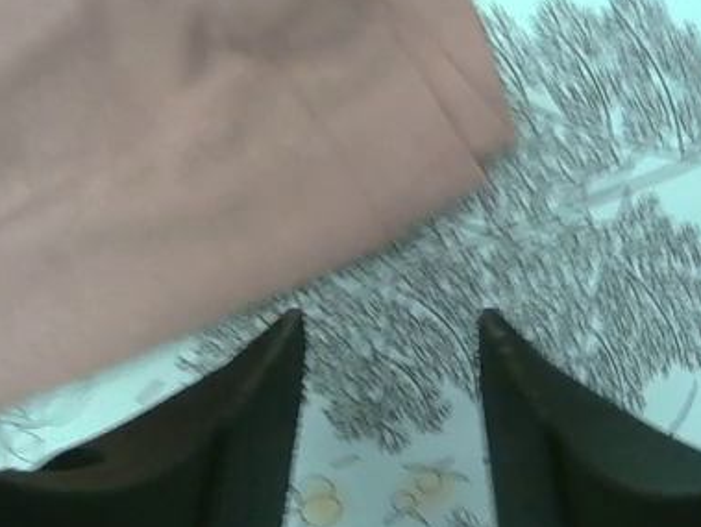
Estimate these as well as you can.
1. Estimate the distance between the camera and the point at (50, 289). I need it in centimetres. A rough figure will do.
19
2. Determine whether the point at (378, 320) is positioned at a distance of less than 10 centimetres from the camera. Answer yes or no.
No
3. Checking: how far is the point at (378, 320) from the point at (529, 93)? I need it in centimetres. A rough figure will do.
7
